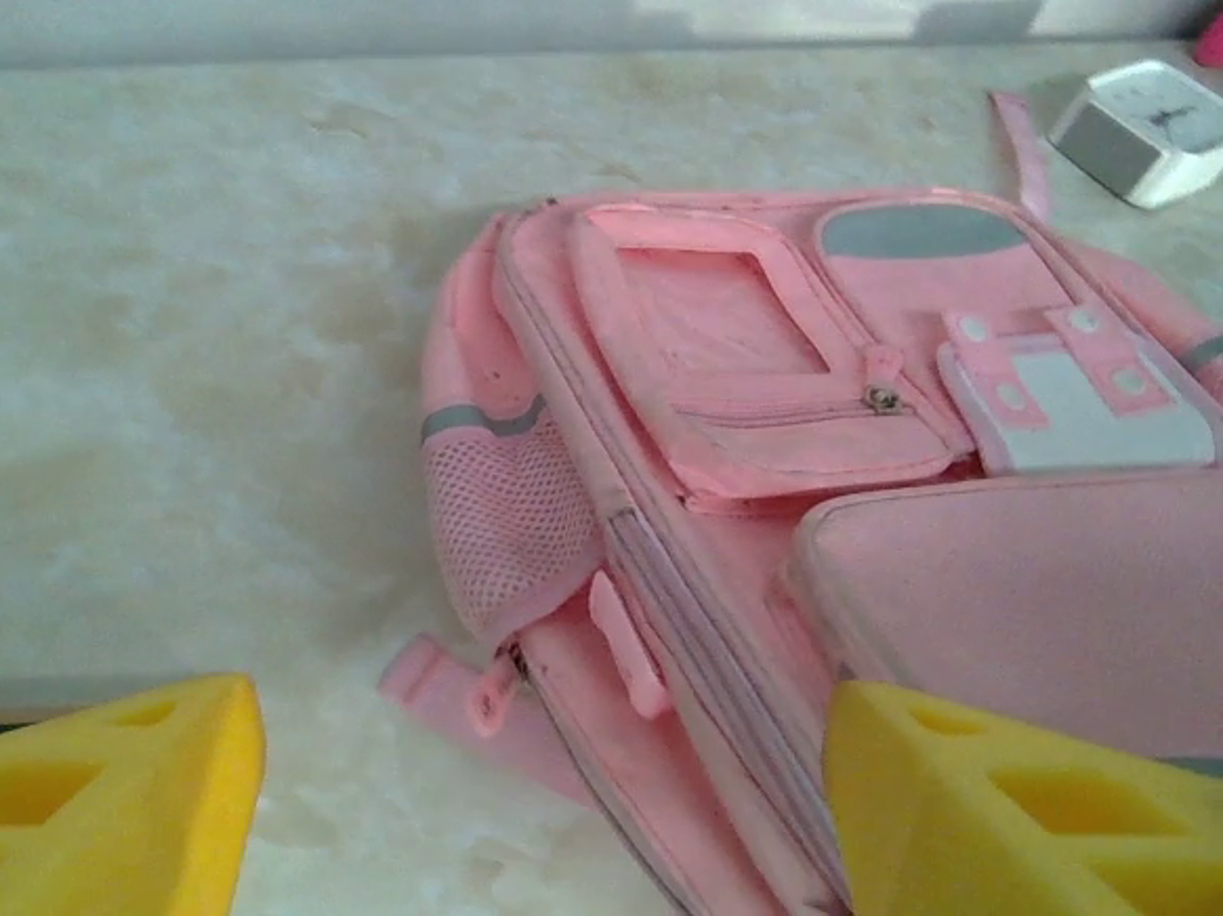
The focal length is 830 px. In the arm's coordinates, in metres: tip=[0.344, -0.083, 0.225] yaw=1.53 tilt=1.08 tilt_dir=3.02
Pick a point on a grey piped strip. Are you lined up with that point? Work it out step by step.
Grey piped strip: pixel (450, 417)
Where the gripper would land if lowered straight down: (442, 901)
Gap right in the picture ≈ -0.011 m
Gap up in the picture ≈ 0.143 m
Picture right, in the arm's axes = (cos(yaw), sin(yaw)) = (cos(1.53), sin(1.53)) = (0.041, 0.999)
Picture up, in the arm's axes = (-sin(yaw), cos(yaw)) = (-0.999, 0.041)
Move = gap right × picture right + gap up × picture up = -0.011 × (0.041, 0.999) + 0.143 × (-0.999, 0.041) = (-0.143, -0.005) m
Goal = tip + move = (0.344, -0.083) + (-0.143, -0.005) = (0.201, -0.088) m
Length of the move = √((-0.143)² + (-0.005)²) = 0.143 m
Lined up (within 0.02 m)? 0.143 ≥ 0.02, so no
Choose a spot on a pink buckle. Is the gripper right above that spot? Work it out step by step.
Pink buckle: pixel (1100, 343)
Where the gripper would land if lowered straight down: (442, 901)
Gap right in the picture ≈ 0.249 m
Gap up in the picture ≈ 0.194 m
Picture right, in the arm's axes = (cos(yaw), sin(yaw)) = (cos(1.53), sin(1.53)) = (0.041, 0.999)
Picture up, in the arm's axes = (-sin(yaw), cos(yaw)) = (-0.999, 0.041)
Move = gap right × picture right + gap up × picture up = 0.249 × (0.041, 0.999) + 0.194 × (-0.999, 0.041) = (-0.184, 0.257) m
Goal = tip + move = (0.344, -0.083) + (-0.184, 0.257) = (0.160, 0.174) m
Length of the move = √((-0.184)² + 0.257²) = 0.316 m
Lined up (within 0.02 m)? 0.316 ≥ 0.02, so no
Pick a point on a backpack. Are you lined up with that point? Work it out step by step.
Backpack: pixel (763, 421)
Where the gripper would land if lowered straight down: (442, 901)
Gap right in the picture ≈ 0.098 m
Gap up in the picture ≈ 0.141 m
Picture right, in the arm's axes = (cos(yaw), sin(yaw)) = (cos(1.53), sin(1.53)) = (0.041, 0.999)
Picture up, in the arm's axes = (-sin(yaw), cos(yaw)) = (-0.999, 0.041)
Move = gap right × picture right + gap up × picture up = 0.098 × (0.041, 0.999) + 0.141 × (-0.999, 0.041) = (-0.137, 0.104) m
Goal = tip + move = (0.344, -0.083) + (-0.137, 0.104) = (0.207, 0.021) m
Length of the move = √((-0.137)² + 0.104²) = 0.172 m
Lined up (within 0.02 m)? 0.172 ≥ 0.02, so no
